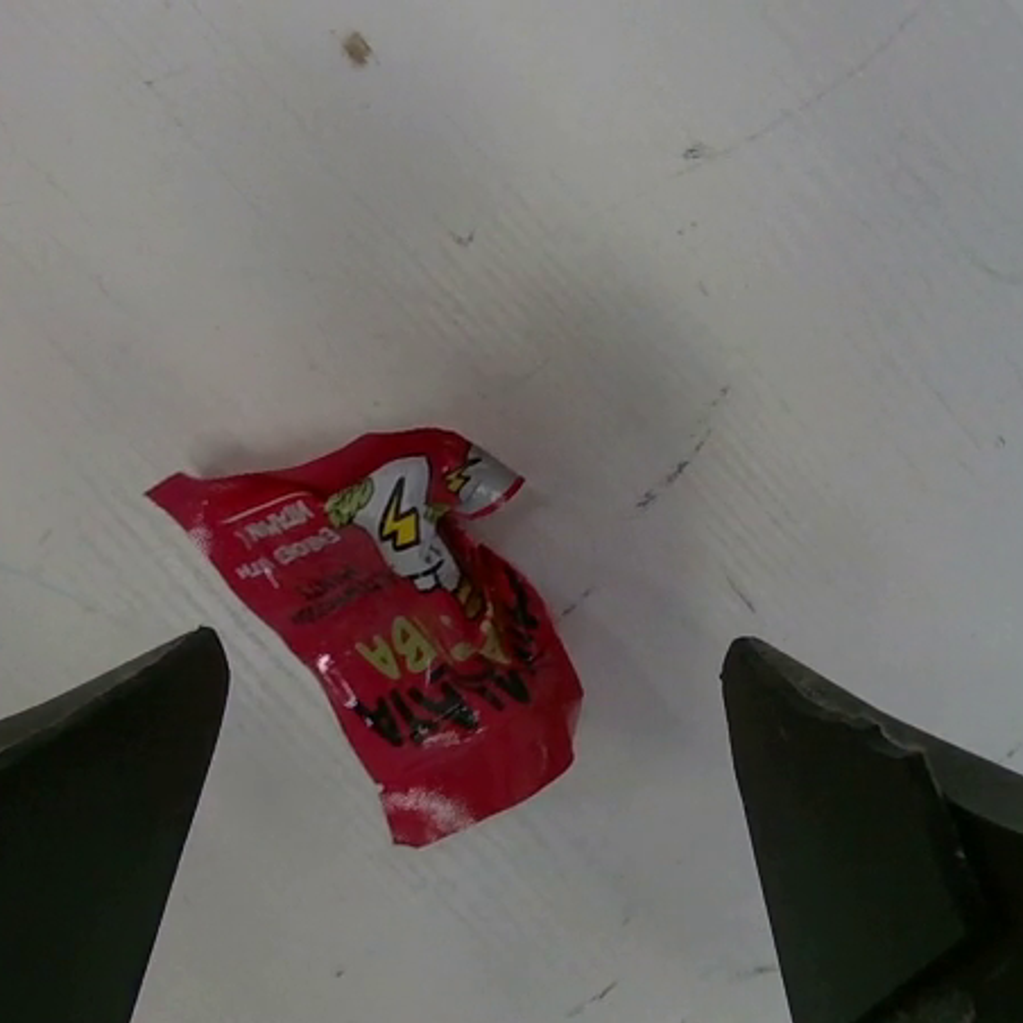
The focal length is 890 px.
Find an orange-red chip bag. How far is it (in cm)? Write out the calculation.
Location: (435, 655)
Endpoints: (315, 459), (546, 784)
Size in the image = sqrt((546 - 315)^2 + (784 - 459)^2) = 399 px
Real size: about 8.4 cm
Depth = focal length * real size / size in the image = 890 * 8.4 / 399 = 18.7 cm
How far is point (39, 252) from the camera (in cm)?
19.3
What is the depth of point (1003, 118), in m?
0.181
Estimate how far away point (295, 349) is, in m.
0.196
